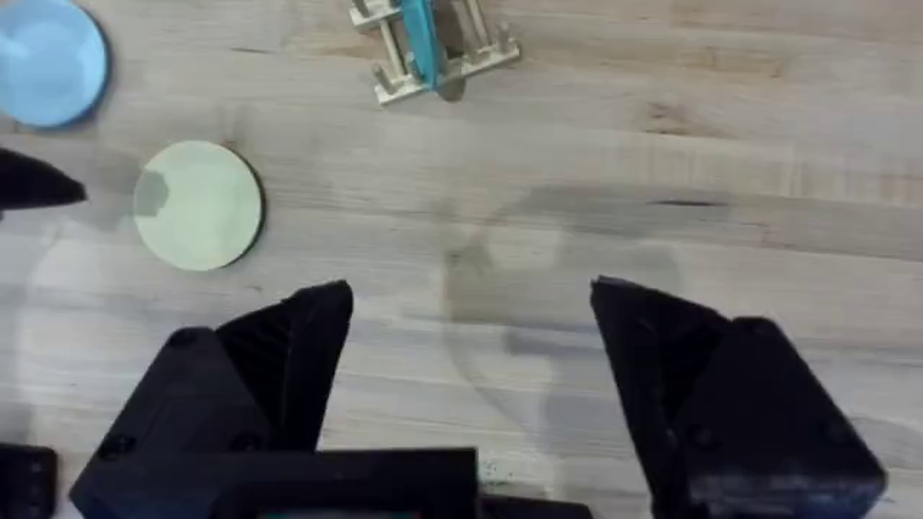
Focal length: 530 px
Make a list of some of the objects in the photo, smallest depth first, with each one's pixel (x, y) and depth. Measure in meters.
1. blue plate: [417, 49], 0.392 m
2. blue plate: [54, 56], 0.467 m
3. pale green plate: [198, 205], 0.473 m

